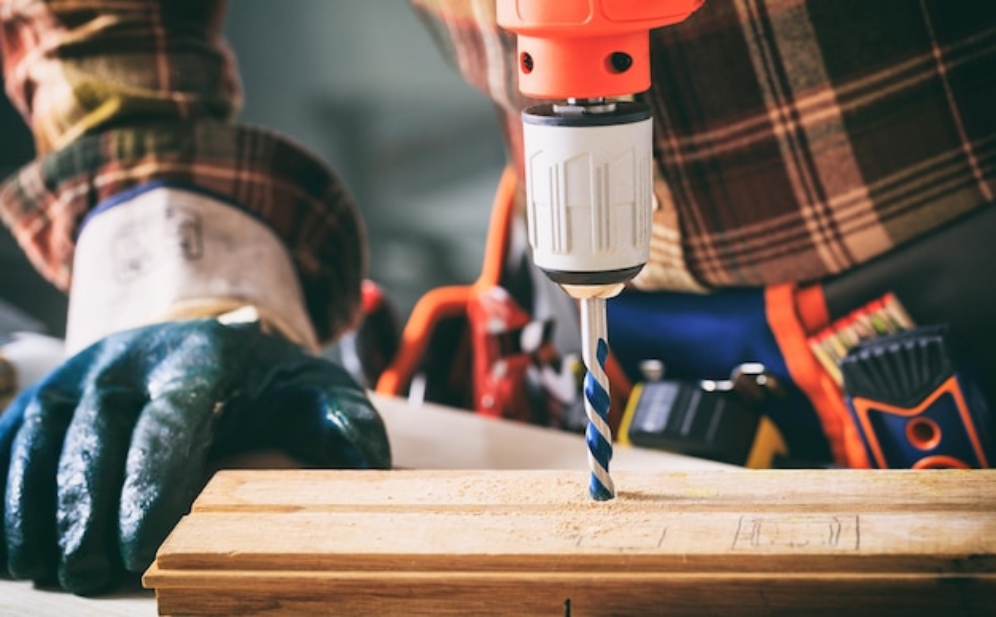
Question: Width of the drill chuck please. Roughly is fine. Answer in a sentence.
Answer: A gripper closing on the drill chuck needs an opening of about 0.04 m.

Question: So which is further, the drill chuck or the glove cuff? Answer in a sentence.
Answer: Out of the drill chuck and the glove cuff, the one further from the camera is the glove cuff.

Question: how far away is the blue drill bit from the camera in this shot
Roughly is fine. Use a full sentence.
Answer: The camera's distance to the blue drill bit comes out to 0.73 m.

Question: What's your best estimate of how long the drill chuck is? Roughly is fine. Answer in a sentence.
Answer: Measured end to end, the drill chuck is approximately 0.06 m.

